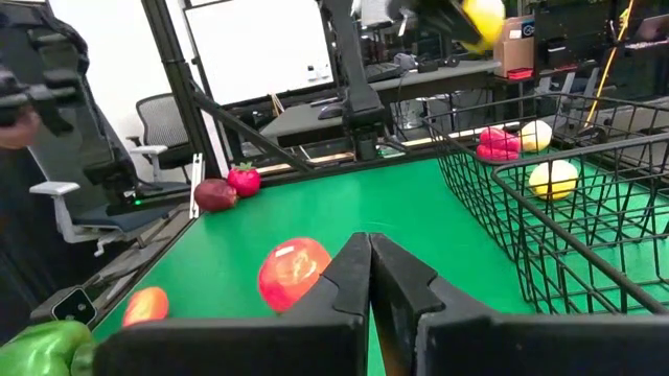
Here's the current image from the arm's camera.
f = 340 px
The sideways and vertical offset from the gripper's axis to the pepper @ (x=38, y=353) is 9.9in left and 6.4in down.
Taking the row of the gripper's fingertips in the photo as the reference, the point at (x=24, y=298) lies below it.
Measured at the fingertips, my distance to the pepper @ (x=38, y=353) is 12.5in.
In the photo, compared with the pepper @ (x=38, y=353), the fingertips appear higher.
